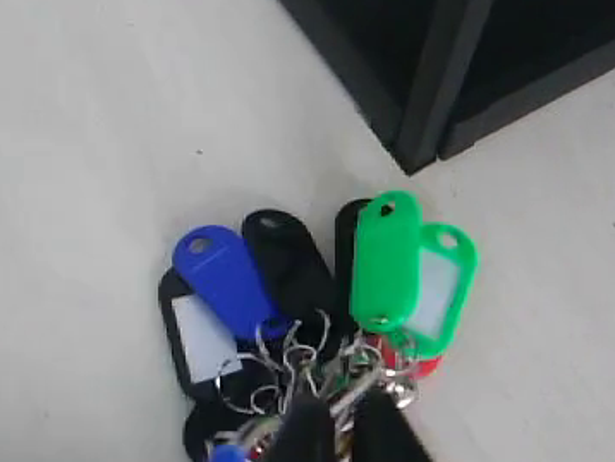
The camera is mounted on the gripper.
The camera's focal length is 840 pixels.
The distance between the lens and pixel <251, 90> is 0.297 meters.
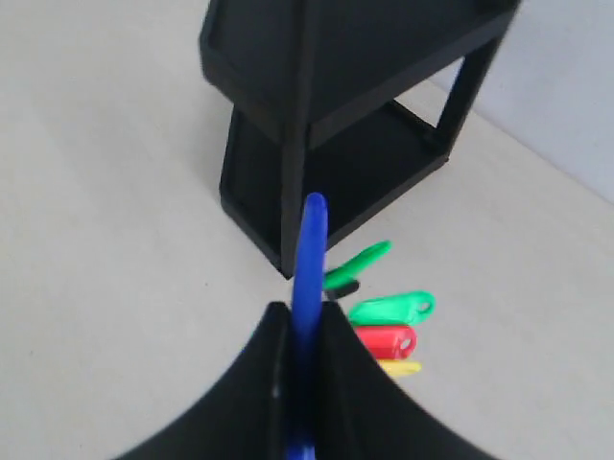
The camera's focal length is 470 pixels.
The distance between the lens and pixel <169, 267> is 0.418 meters.
